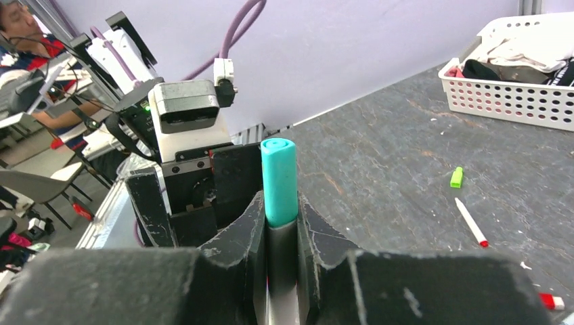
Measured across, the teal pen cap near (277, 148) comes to 1.2 centimeters.
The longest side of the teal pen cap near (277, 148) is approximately 3.2 centimeters.
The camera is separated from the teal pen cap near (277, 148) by 10.2 centimeters.
